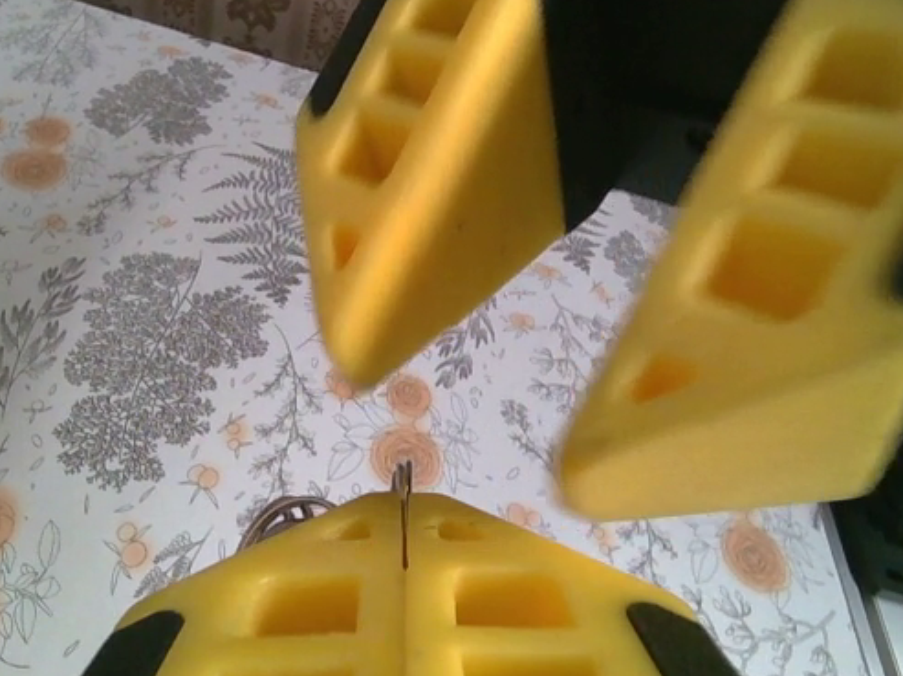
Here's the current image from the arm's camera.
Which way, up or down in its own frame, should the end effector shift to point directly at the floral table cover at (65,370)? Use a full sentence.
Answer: In the gripper's frame, the vertical direction toward the floral table cover at (65,370) is down.
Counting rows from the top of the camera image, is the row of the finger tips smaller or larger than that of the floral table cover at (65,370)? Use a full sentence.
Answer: The row number is larger for the finger tips.
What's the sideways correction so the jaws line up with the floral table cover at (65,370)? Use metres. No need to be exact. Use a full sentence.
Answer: The TCP must translate sideways to align with the floral table cover at (65,370), by 0.17 metres to the left.
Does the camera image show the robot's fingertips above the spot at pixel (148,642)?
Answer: Yes.
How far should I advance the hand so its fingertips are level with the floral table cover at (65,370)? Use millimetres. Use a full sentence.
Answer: Along the tool axis, the floral table cover at (65,370) sits beyond the tool tip by 243 millimetres.
